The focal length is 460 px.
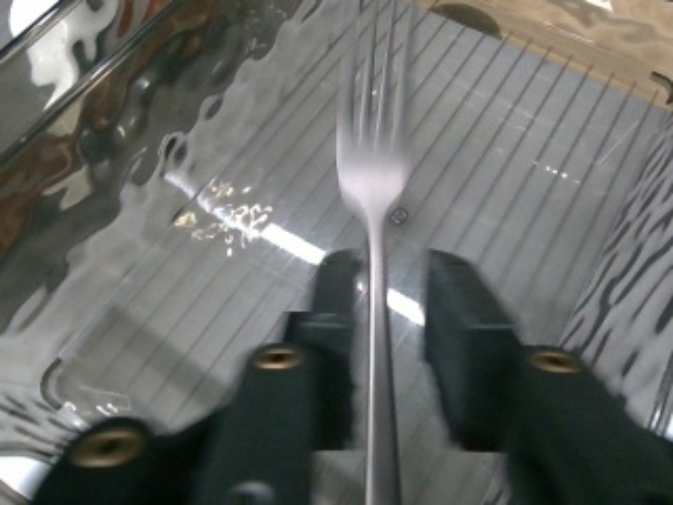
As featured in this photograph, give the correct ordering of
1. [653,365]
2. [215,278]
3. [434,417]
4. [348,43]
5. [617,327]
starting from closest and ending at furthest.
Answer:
[653,365]
[617,327]
[434,417]
[215,278]
[348,43]

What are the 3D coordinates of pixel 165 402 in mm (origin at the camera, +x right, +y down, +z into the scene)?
(-60, 53, 161)

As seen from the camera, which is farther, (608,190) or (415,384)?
(608,190)

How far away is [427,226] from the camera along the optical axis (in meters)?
0.181

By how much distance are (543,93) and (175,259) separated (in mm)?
175

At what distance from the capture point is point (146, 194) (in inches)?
6.67

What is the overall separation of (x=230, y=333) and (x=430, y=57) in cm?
15.4

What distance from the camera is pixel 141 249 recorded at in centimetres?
18.0

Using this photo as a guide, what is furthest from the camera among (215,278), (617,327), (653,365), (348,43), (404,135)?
(348,43)

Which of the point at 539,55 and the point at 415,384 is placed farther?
the point at 539,55

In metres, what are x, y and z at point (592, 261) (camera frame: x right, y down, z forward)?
(0.098, 0.004, 0.173)

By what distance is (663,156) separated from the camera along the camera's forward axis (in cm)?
16.9

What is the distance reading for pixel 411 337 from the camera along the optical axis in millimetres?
164

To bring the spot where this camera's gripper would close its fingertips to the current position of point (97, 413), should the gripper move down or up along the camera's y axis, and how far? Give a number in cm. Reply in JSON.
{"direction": "down", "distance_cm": 5.0}

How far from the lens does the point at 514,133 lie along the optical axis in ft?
0.646

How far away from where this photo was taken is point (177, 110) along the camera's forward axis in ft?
0.533

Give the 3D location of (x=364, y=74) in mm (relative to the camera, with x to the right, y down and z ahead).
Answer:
(13, -82, 211)

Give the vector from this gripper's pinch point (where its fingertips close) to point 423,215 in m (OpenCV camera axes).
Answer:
(0.024, -0.021, 0.071)

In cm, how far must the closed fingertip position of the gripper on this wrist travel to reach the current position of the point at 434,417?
6.8

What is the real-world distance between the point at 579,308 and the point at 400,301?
2.55 inches

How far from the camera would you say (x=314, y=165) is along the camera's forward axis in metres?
0.193

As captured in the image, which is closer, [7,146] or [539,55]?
[7,146]

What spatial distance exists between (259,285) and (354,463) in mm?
71

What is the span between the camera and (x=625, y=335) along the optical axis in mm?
113

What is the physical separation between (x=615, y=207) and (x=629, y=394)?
0.110 metres

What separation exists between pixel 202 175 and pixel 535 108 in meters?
0.148

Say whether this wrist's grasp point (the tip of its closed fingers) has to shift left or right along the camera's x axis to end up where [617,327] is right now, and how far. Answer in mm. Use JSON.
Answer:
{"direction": "right", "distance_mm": 66}
